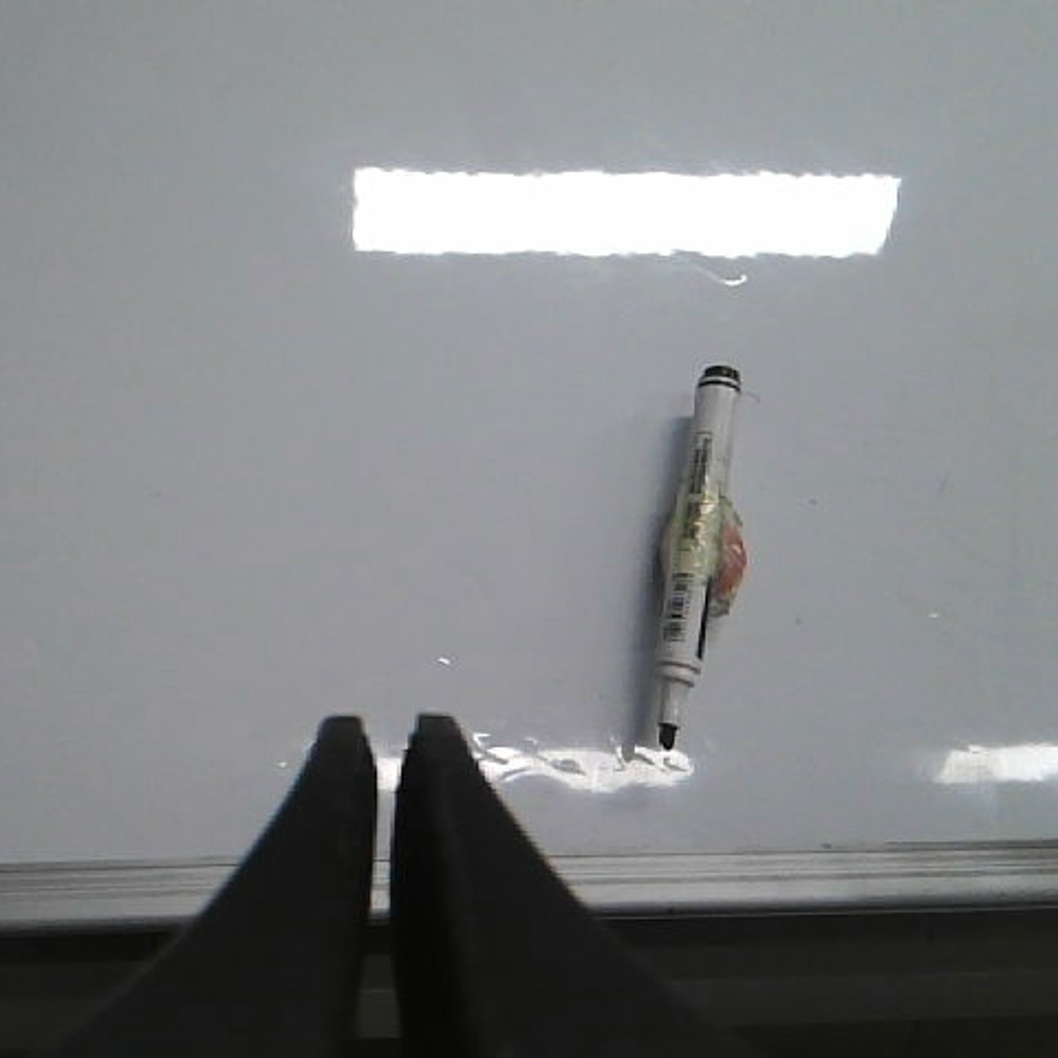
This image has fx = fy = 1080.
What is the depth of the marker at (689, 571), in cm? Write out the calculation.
Real span ≈ 13.8 cm
Opposite edges: (669, 748), (714, 368)
Span in pixels = √((714 − 669)² + (748 − 368)²) = 383 px
Distance from the camera = focal length × real span / span in pixels = 1080 × 13.8 / 383 = 38.9 cm
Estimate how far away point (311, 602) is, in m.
0.370
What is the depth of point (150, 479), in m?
0.380
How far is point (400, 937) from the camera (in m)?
0.102
